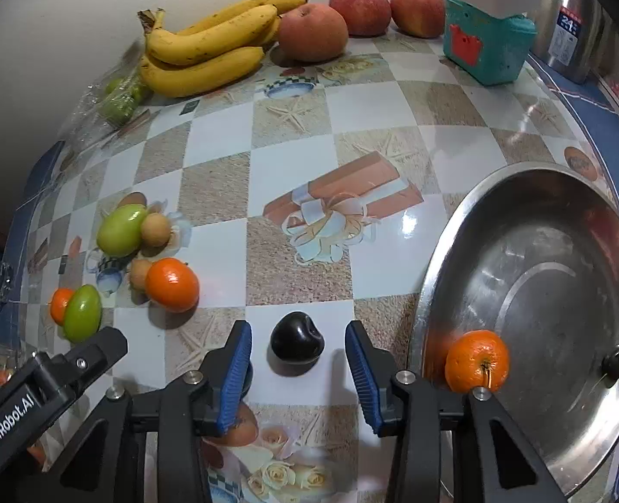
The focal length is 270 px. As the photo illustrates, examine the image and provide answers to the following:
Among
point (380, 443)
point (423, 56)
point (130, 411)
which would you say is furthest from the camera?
point (423, 56)

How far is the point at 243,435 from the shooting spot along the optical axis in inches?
5.38

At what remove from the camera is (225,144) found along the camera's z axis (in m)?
0.21

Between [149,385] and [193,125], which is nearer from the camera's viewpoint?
[149,385]

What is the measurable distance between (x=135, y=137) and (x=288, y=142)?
8.29 inches

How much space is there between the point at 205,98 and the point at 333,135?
16.5 centimetres

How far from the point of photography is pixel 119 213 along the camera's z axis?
0.574 ft

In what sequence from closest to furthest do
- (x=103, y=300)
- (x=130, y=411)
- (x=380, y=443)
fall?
(x=130, y=411)
(x=380, y=443)
(x=103, y=300)

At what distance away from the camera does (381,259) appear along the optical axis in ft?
0.52

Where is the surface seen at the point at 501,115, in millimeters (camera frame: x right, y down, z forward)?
(177, -125, 172)

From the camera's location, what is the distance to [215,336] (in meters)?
0.16

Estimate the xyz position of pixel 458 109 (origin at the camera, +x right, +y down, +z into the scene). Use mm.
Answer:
(130, -123, 180)

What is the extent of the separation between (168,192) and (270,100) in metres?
0.13

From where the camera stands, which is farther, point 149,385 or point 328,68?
point 328,68

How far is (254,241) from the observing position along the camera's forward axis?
0.581 feet

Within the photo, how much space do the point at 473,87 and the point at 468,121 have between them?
0.206ft

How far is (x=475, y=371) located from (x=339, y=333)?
8.0 centimetres

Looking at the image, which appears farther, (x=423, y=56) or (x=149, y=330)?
(x=423, y=56)

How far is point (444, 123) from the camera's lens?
17.7 cm

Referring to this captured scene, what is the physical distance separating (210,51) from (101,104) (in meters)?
0.18

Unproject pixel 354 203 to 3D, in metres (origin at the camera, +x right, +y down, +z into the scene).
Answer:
(0.030, -0.031, 0.171)

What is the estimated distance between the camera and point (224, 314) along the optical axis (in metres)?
0.17

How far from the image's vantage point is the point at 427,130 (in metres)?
0.18
